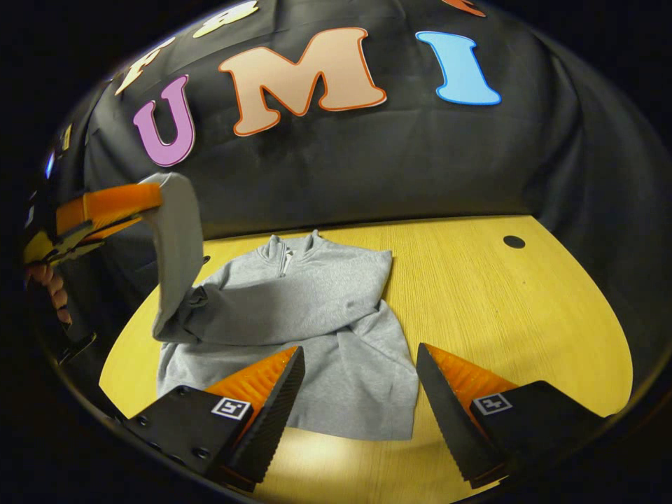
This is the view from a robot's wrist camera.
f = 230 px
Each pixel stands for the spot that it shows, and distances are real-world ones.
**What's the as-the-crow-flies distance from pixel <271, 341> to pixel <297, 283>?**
I get 5.2 inches.

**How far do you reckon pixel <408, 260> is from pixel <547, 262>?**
Approximately 12.3 inches.

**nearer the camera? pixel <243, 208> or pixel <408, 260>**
Pixel <408, 260> is closest.

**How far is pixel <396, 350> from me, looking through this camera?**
I'd estimate 9.6 inches.

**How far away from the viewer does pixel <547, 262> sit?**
Pixel <547, 262> sits about 12.0 inches away.

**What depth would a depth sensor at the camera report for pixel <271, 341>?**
11.6 inches from the camera.

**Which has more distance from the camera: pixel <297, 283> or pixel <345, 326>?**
The more distant is pixel <297, 283>.

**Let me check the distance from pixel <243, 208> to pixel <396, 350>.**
Looks like 21.6 inches.

